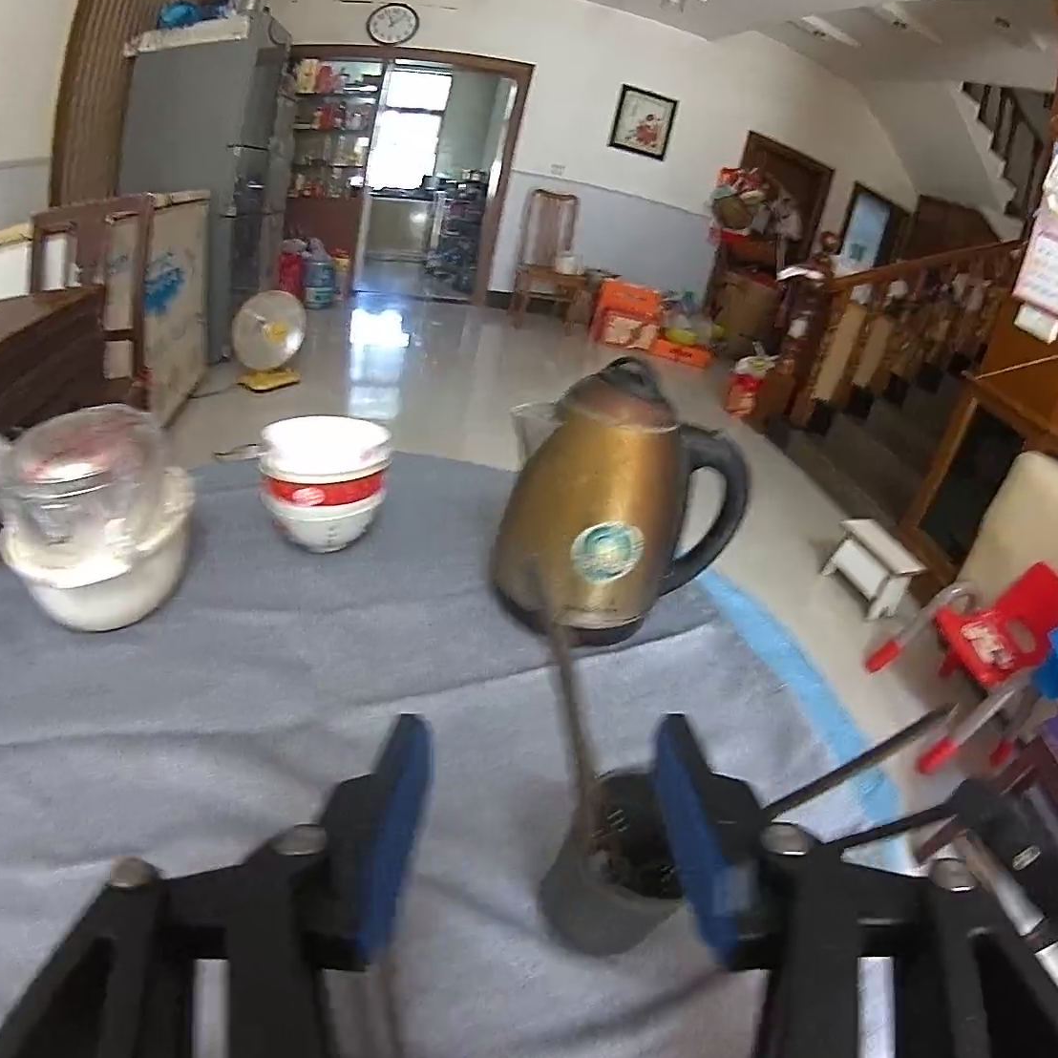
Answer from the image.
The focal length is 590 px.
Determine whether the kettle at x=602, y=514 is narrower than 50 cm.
yes
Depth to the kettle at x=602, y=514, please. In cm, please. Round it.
The depth is 45 cm.
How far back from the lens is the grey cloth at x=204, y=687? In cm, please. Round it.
Its depth is about 39 cm.
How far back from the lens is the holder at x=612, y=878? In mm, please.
About 261 mm from the camera.
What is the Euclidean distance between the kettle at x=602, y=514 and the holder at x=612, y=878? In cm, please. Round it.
Around 28 cm.
